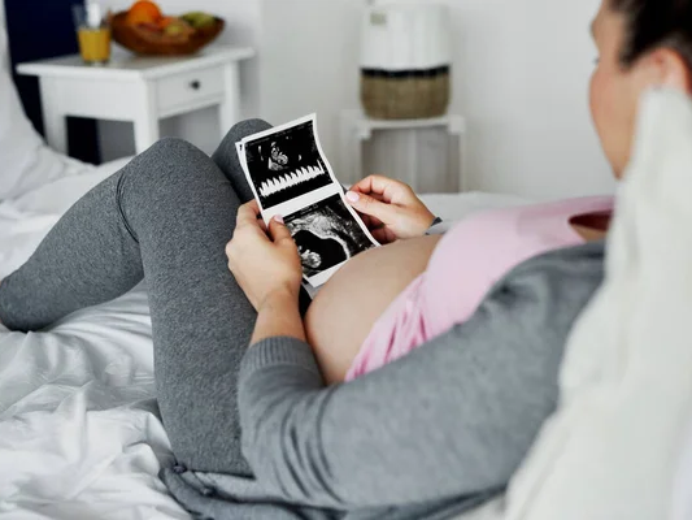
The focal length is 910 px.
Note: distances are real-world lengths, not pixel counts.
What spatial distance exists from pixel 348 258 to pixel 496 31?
7.38 ft

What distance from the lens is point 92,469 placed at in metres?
0.93

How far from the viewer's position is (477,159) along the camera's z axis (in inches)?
132

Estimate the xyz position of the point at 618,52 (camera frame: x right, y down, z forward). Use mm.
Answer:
(198, -151, 659)

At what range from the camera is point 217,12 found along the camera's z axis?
2781 millimetres

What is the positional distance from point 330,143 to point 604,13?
2477 mm

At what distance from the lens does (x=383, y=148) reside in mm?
3157

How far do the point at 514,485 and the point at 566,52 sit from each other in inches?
106

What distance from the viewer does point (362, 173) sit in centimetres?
316

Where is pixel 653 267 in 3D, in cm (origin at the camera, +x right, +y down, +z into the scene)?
(19, 0, 56)

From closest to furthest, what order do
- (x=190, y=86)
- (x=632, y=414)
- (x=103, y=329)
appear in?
(x=632, y=414), (x=103, y=329), (x=190, y=86)

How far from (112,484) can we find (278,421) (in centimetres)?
27

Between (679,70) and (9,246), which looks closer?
(679,70)

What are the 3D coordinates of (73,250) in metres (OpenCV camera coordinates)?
(-0.36, -0.01, 1.21)

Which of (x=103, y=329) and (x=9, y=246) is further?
(x=9, y=246)

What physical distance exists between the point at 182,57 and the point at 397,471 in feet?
6.64

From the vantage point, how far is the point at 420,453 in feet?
2.23

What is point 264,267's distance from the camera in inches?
37.4

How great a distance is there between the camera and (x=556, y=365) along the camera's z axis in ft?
2.12

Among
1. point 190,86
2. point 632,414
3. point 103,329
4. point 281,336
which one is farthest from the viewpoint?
point 190,86

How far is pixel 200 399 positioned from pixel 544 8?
8.31 ft

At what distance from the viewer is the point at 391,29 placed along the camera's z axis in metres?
2.77

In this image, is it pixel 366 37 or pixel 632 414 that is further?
pixel 366 37
